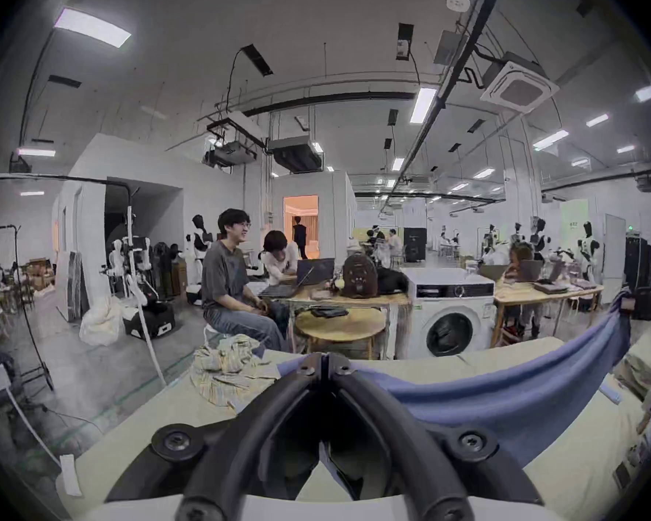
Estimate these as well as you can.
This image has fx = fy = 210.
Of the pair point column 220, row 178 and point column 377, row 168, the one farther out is point column 377, row 168.
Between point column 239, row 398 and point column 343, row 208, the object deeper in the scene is point column 343, row 208.
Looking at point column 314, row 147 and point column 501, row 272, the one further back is point column 314, row 147.
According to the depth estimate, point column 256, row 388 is 0.60 m from the camera.
